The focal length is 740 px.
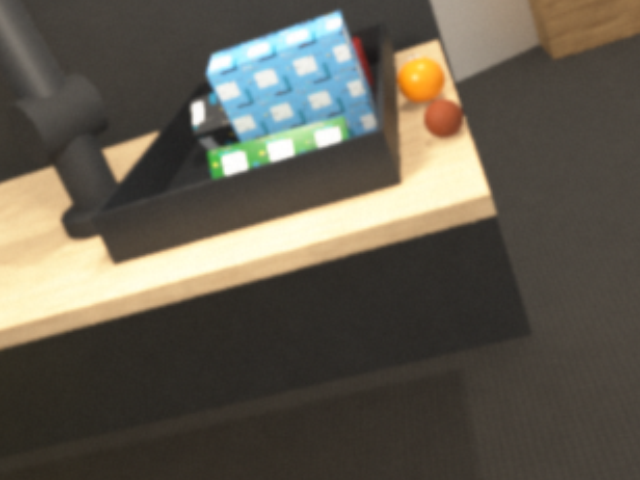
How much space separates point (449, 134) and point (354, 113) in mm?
158

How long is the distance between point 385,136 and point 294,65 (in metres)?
0.206

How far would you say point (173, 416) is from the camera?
6.976 ft

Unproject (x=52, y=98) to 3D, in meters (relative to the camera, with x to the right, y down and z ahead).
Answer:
(-0.391, -0.205, 1.049)

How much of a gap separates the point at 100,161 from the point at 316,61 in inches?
14.71

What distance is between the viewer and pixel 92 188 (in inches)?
43.64

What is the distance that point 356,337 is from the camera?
6.410 feet

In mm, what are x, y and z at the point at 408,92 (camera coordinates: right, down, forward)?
(134, -224, 1108)

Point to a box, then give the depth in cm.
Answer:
(294, 82), 101.8 cm

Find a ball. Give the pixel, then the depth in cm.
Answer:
(443, 119), 94.6 cm

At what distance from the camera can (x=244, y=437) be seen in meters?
1.953

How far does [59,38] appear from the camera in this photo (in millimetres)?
1622

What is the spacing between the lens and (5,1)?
1.013 meters

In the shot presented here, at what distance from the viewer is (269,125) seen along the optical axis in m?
1.066

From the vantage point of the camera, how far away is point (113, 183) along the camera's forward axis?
113.3 cm

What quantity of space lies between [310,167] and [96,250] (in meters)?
0.369
